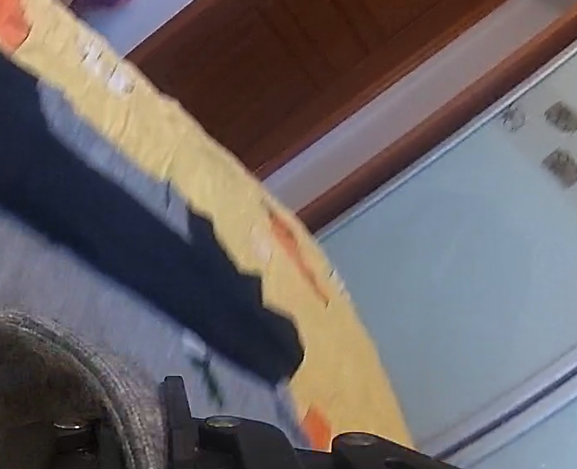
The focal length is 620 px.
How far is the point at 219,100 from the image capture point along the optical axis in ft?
8.890

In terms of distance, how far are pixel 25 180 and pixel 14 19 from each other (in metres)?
0.251

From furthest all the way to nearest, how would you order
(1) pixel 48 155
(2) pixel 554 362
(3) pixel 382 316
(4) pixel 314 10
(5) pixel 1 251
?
(4) pixel 314 10, (3) pixel 382 316, (2) pixel 554 362, (1) pixel 48 155, (5) pixel 1 251

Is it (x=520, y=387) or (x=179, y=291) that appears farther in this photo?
(x=520, y=387)

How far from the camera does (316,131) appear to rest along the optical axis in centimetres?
297.5

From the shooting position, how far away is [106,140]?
1.817 ft

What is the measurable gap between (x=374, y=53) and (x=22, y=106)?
2548mm

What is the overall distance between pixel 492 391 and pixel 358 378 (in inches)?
20.43

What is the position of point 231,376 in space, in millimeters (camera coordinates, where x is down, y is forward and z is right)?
(113, 488, -43)

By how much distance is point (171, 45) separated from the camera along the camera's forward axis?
8.139 feet

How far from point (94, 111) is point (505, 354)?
101.7 centimetres

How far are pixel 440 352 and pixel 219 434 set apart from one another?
1324mm

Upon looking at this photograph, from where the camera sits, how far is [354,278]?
164.2cm

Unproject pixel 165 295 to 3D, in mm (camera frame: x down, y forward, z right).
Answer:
(45, 447, -89)

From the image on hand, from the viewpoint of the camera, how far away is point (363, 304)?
157.0 centimetres

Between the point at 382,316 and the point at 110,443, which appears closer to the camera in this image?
the point at 110,443

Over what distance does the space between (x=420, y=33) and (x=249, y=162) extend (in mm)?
1032

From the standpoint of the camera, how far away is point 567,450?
105.7 cm

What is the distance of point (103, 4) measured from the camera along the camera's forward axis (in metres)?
2.087

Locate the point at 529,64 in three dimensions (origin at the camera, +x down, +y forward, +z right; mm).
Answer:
(-473, 1648, 709)

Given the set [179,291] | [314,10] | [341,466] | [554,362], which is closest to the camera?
[341,466]

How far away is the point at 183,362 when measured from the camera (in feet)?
1.402
